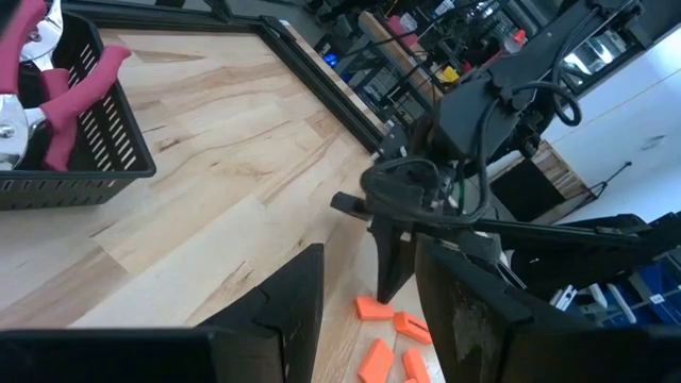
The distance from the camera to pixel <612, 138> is 369 centimeters.
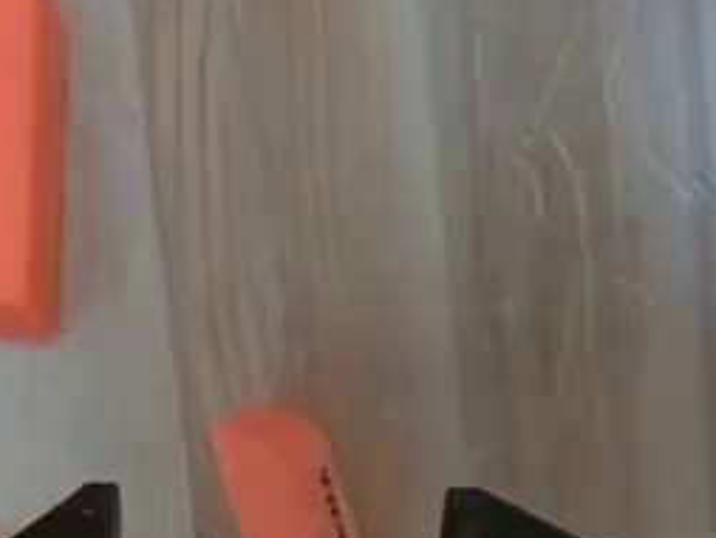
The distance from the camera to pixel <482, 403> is 14 centimeters.
